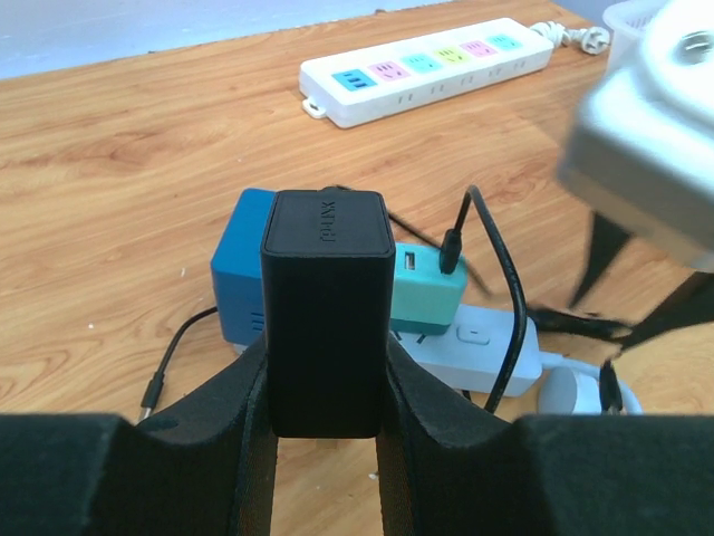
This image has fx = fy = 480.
**Range to the spot at (664, 49) (centimetres)? Leave out the unit.**
9.0

**In three-dimensional space, how far apart are the spot at (280, 500) and the spot at (570, 122) (centimetres)? Leave out the unit.**
46.5

**Of the two, the spot at (216, 179) and the spot at (351, 115), which one is farther back?**
spot at (351, 115)

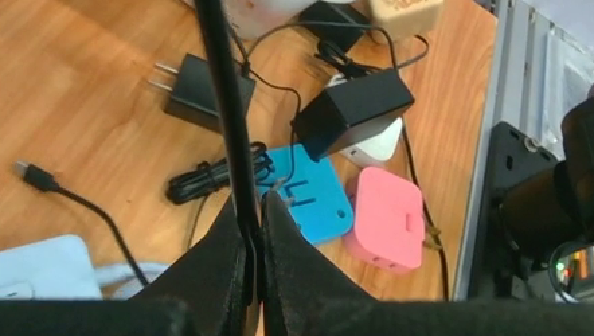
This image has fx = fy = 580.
**Range to the spot at (51, 276) (centimetres)? Leave out the unit.**
26.1

**In three-dimensional space, how far apart are the spot at (426, 4) and the spot at (157, 214) (centimetres)? Leave out the unit.**
26.0

**Of the two, the spot at (426, 4) and the spot at (360, 241), which one is farther back?**
spot at (426, 4)

